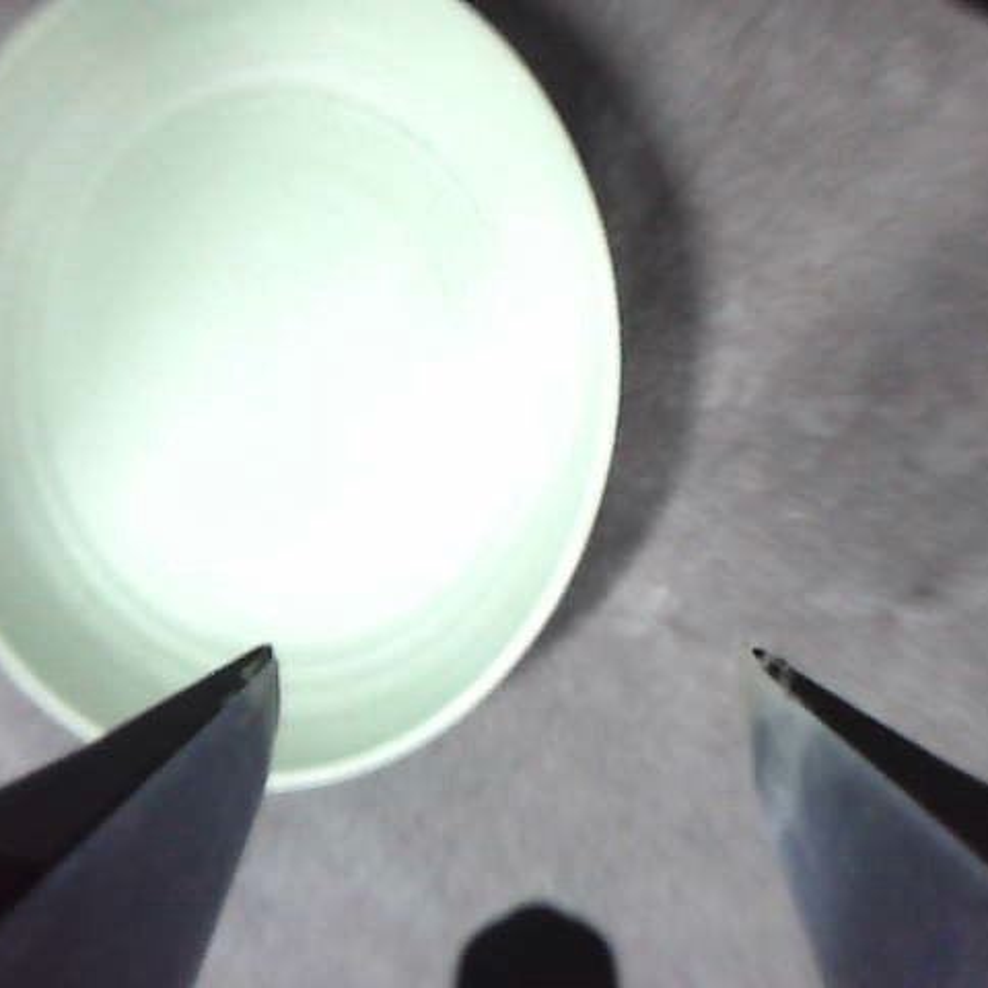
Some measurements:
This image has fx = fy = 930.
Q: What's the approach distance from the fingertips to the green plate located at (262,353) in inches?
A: About 5.0 inches.
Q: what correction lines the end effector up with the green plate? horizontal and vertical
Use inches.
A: 2.7 inches to the left and 0.7 inches up.
